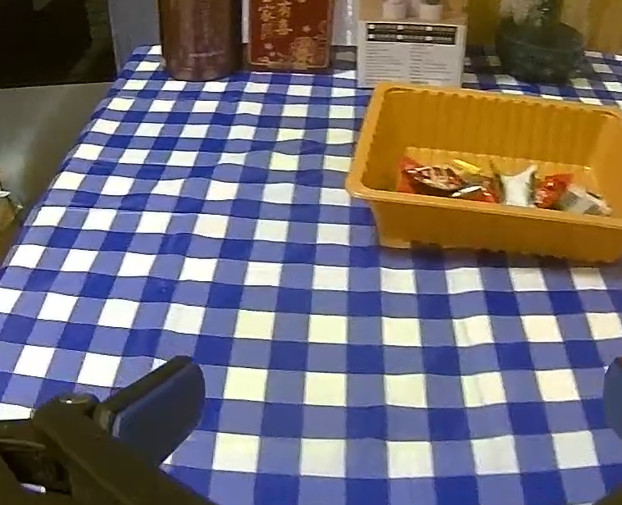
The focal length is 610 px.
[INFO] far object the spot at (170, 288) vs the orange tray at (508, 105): the orange tray at (508, 105)
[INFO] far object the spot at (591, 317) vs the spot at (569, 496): the spot at (591, 317)
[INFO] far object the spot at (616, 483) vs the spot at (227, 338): the spot at (227, 338)
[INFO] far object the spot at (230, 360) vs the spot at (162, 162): the spot at (162, 162)
